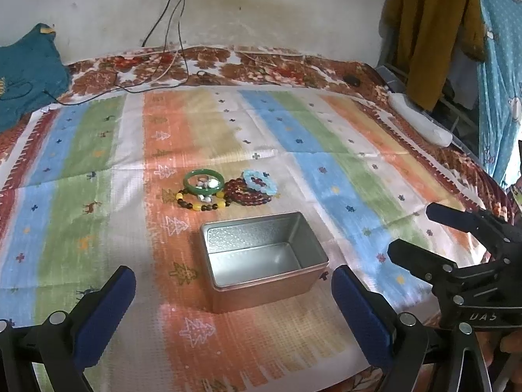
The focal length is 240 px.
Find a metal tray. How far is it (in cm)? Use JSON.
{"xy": [259, 260], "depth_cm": 33.1}
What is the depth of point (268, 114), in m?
0.658
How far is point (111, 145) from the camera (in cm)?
47.9
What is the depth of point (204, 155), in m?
0.488
